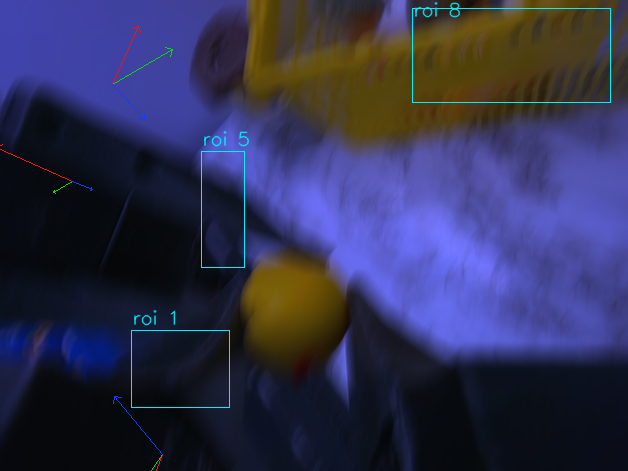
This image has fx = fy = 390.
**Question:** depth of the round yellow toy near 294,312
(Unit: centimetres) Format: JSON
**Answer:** {"estimate_cm": 11.5}

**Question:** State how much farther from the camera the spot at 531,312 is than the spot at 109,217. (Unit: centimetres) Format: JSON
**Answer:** {"estimate_cm": 29.7}

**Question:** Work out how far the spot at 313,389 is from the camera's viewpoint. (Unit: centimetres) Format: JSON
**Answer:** {"estimate_cm": 56.6}

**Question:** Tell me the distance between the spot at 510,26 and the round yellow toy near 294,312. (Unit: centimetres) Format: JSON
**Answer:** {"estimate_cm": 34.1}

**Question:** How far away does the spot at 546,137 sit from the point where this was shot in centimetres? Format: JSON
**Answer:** {"estimate_cm": 50.7}

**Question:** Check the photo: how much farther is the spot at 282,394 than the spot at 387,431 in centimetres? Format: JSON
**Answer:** {"estimate_cm": 52.1}

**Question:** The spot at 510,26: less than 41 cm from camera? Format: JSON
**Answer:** {"estimate": true}

